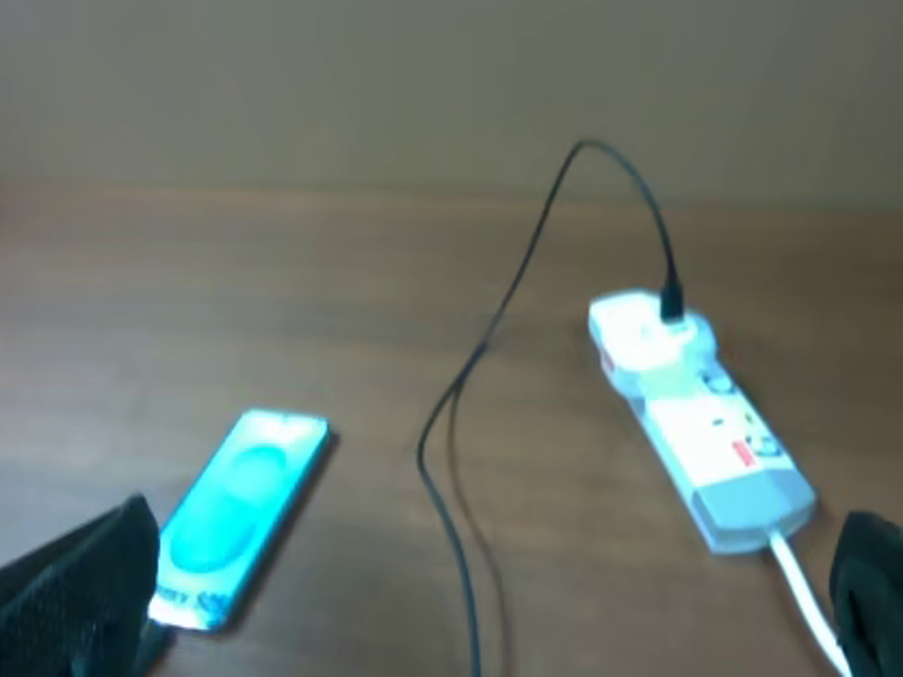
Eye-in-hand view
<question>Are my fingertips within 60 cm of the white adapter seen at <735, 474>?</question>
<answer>Yes</answer>
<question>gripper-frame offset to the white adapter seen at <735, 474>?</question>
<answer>13.3 cm right, 18.9 cm down and 24.3 cm forward</answer>
